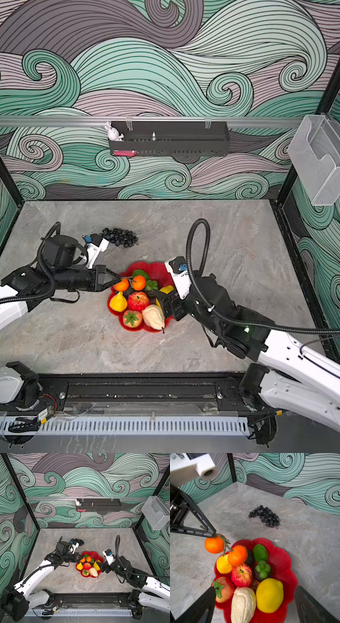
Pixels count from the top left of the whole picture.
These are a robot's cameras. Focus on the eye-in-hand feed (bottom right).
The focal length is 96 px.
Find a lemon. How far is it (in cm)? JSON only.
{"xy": [269, 595], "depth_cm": 23.0}
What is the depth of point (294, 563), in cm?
35.0
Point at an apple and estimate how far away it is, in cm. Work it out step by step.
Position in the image: (241, 575)
Edge pixels: (231, 575), (252, 575)
Apparent size = 252 - 231 = 21 px
Actual size ≈ 5.9 cm
Distance from the camera = focal length × actual size / apparent size = 96 × 5.9 / 21 = 27.0 cm
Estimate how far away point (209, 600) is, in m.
0.08
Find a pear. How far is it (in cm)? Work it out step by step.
Position in the image: (243, 603)
Edge pixels: (231, 604), (256, 606)
Apparent size = √((256 - 231)² + (606 - 604)²) = 25 px
Actual size ≈ 5.9 cm
Distance from the camera = focal length × actual size / apparent size = 96 × 5.9 / 25 = 22.7 cm
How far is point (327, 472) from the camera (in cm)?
44.3
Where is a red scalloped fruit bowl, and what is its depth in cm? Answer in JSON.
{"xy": [281, 556], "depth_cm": 32.8}
